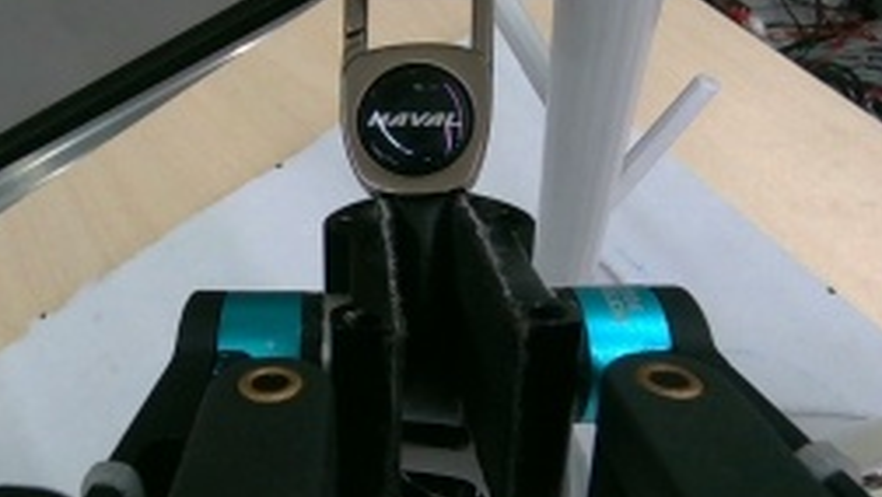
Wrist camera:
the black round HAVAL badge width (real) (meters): 0.016
